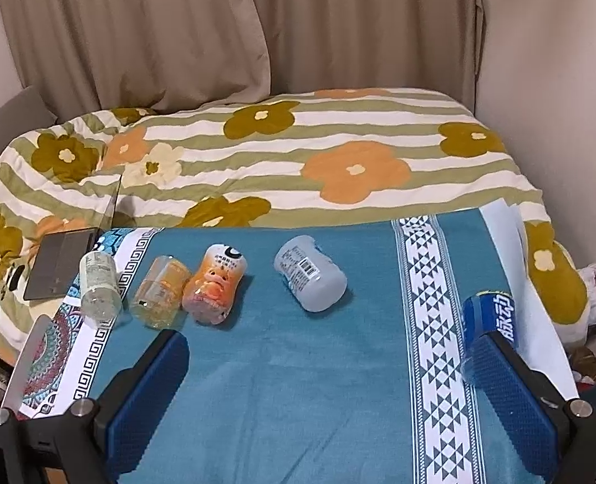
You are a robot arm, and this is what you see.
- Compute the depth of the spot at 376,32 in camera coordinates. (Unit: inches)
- 48.5 inches, roughly.
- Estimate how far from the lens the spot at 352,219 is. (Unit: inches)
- 30.6 inches, roughly.
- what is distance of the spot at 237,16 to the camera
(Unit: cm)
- The depth is 106.3 centimetres.
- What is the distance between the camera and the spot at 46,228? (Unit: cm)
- It's roughly 91.6 centimetres from the lens.
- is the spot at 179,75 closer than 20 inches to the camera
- No.
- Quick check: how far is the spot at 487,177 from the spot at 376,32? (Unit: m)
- Approximately 0.885 metres.
